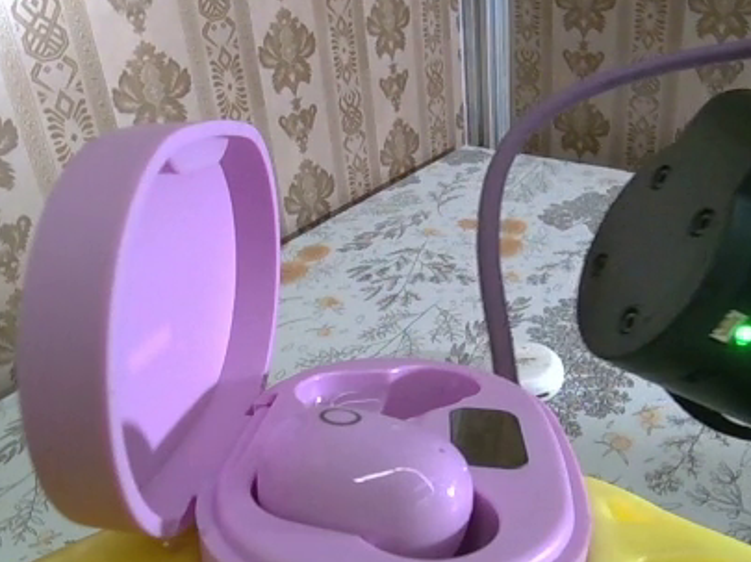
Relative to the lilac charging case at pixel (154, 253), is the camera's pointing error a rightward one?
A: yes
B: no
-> A
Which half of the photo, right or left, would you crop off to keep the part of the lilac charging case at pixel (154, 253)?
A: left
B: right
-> B
